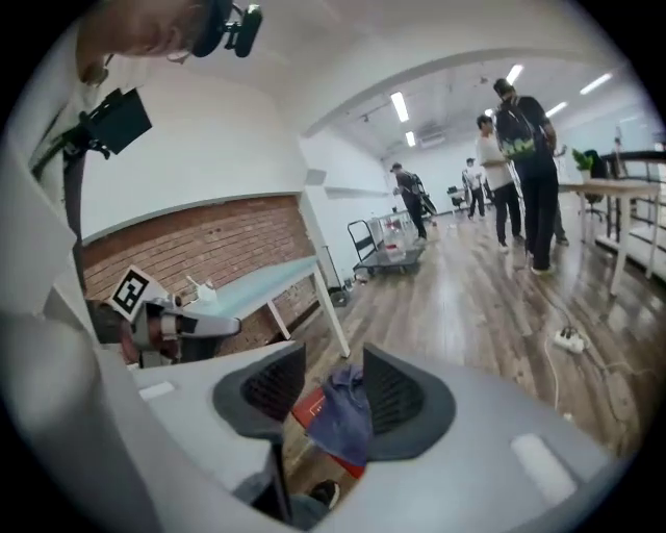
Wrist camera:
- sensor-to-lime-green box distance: Not in frame
